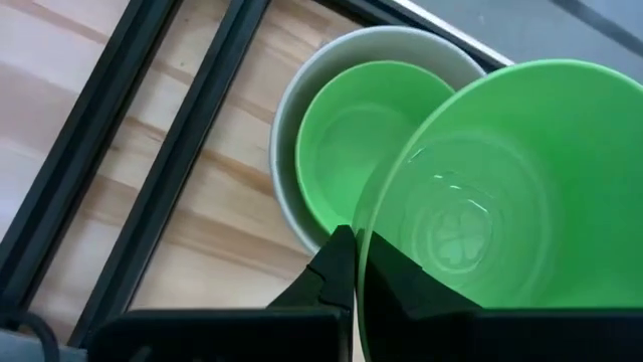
Q: How far back from the lens is the surface at (x=58, y=340)? No need to be exact. Spell it out.
A: twenty centimetres
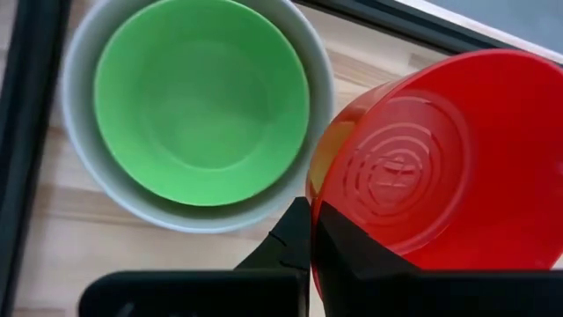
Q: How far back from the lens is the surface at (x=256, y=47)? No need to be exact. Spell it out.
A: twenty centimetres
